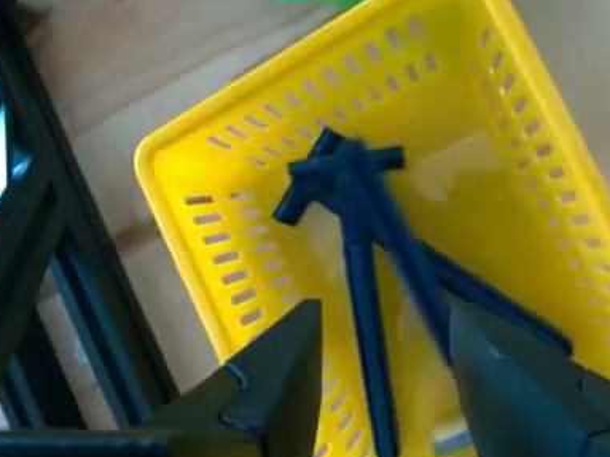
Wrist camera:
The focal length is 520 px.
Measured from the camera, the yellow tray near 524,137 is 15 centimetres away.
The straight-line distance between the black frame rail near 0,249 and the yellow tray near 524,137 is 18 centimetres.
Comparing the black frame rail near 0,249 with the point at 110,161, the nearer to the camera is the black frame rail near 0,249.
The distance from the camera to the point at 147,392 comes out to 22 centimetres.
